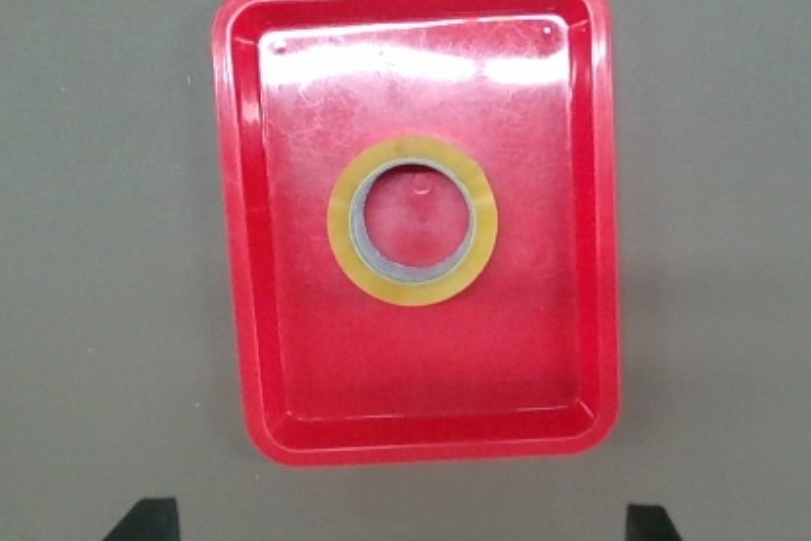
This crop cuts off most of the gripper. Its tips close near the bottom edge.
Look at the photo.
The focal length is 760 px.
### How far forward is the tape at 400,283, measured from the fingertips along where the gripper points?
13.4 inches.

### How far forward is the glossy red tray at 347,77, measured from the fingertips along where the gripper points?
15.2 inches.

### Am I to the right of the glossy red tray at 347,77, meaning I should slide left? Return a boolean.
True

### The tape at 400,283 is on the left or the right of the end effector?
Left.

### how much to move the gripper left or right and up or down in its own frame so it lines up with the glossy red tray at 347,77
2.5 inches to the left, 5.3 inches up.

